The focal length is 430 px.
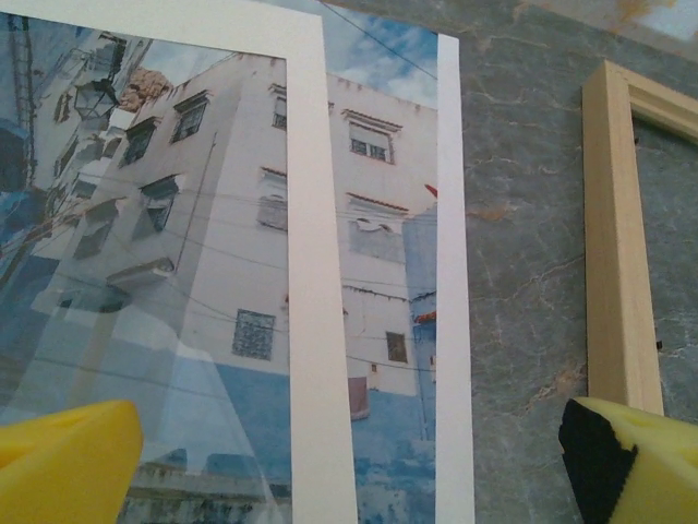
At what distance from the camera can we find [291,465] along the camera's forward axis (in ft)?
0.540

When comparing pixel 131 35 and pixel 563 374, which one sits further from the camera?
pixel 131 35

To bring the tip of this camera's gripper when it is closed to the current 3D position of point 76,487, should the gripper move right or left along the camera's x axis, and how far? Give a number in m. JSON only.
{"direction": "left", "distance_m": 0.049}

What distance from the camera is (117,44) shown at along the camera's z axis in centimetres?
23.9

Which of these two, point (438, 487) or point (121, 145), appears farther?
point (121, 145)

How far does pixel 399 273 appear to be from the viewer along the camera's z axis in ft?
0.708

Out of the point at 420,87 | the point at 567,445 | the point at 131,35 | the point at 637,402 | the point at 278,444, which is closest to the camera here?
the point at 567,445

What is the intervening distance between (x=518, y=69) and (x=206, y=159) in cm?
25.1

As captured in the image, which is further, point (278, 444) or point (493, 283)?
point (493, 283)

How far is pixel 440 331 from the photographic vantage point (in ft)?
0.678

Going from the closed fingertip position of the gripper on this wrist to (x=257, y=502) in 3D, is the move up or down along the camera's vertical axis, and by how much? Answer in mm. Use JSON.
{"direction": "down", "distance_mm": 53}

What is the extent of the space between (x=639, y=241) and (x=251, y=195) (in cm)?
22.2

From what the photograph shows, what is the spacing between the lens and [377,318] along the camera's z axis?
0.202m

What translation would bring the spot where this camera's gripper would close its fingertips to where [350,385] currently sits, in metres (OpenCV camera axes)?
(0.002, 0.018, 0.091)

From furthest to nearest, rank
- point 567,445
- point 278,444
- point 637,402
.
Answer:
point 637,402
point 278,444
point 567,445

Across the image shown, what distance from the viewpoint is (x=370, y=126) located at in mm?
258

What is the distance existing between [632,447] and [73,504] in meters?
0.096

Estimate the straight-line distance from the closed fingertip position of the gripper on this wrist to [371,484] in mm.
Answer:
92

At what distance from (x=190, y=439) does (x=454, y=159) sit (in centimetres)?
20.6

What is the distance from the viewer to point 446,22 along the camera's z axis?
0.332m

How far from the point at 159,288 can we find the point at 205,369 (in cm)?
4.1

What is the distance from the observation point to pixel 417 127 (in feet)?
0.876

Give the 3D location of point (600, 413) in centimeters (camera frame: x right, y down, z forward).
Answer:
(4.8, 2.8, 8.0)

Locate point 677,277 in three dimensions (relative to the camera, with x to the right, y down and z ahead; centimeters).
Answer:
(21.2, 0.9, 27.0)

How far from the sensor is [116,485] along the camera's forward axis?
87 millimetres

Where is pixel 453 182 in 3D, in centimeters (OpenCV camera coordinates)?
(6.4, -4.7, 25.2)

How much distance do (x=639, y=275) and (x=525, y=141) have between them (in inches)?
4.43
